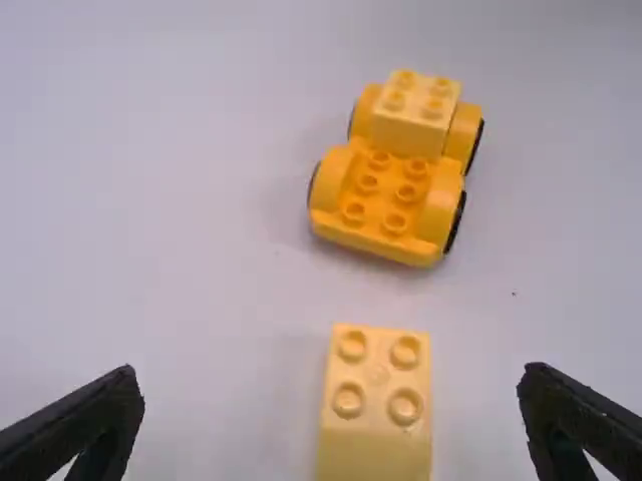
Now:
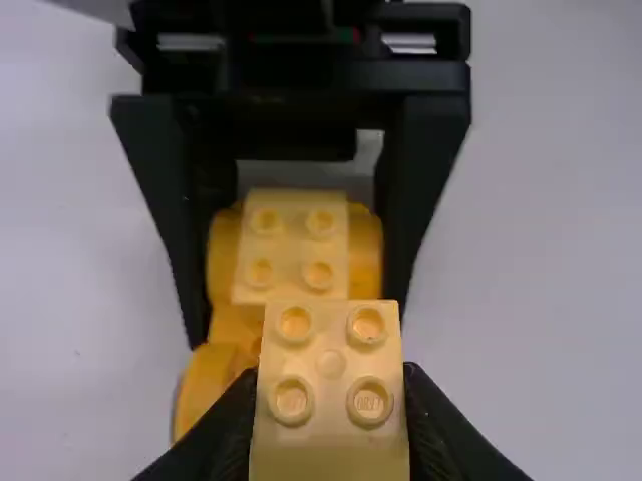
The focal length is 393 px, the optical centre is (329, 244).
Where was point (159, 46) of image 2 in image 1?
out of view
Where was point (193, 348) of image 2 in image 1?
moved
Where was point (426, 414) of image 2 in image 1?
on the gripper
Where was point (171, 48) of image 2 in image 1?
out of view
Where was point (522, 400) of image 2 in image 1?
[624, 243]
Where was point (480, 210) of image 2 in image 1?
[569, 125]
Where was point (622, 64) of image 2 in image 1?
out of view
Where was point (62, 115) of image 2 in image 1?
[228, 69]
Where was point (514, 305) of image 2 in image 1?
[607, 184]
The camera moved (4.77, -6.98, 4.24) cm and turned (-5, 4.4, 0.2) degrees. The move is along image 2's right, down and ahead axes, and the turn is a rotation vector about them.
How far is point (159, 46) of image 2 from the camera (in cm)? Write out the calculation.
Match in image 1: out of view, so can't triangulate
Estimated depth: about 11.6 cm
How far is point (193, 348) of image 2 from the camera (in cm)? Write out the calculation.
Match in image 1: it moved, so can't triangulate
Estimated depth: about 12.9 cm
